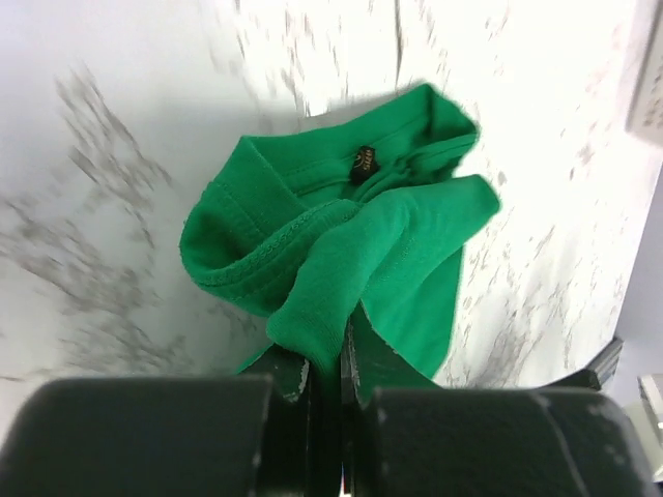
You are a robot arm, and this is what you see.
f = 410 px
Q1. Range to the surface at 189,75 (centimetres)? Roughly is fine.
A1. 16 cm

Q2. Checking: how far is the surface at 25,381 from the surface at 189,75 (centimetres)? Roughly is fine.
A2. 14 cm

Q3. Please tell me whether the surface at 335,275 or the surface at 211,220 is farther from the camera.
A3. The surface at 211,220

